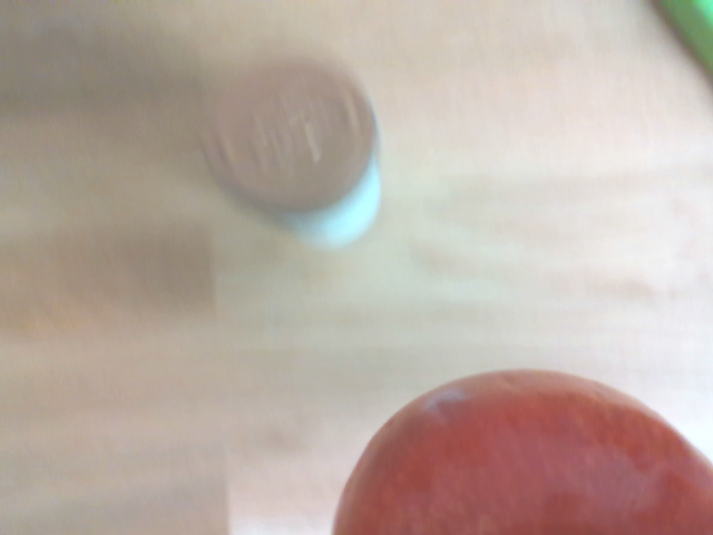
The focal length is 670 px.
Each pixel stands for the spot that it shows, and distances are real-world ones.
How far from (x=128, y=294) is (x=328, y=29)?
14.0 centimetres

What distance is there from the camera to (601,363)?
0.279 m

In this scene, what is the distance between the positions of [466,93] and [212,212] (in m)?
0.118

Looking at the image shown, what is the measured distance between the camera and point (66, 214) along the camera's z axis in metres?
0.288

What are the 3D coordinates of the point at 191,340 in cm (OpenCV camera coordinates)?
(-7.0, 3.3, 28.4)

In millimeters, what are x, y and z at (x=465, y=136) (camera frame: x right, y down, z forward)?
(45, -52, 284)

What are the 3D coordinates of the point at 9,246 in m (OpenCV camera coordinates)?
(-0.147, -0.006, 0.289)

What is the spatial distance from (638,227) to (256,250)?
15.9 cm

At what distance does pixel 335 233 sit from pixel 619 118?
0.130 m

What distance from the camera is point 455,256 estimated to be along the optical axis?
0.282m

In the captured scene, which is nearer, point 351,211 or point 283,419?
point 351,211

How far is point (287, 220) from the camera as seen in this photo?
0.203m

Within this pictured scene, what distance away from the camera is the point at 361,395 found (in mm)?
281

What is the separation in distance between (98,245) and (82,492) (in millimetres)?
103

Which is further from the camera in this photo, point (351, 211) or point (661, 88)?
point (661, 88)

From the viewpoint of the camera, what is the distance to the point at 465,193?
28.3 centimetres

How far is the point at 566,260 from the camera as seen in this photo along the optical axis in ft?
0.921

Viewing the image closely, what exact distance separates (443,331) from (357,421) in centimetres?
5.2

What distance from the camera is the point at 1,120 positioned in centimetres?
29.1

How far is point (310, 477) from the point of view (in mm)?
281

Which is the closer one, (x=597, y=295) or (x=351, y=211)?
(x=351, y=211)
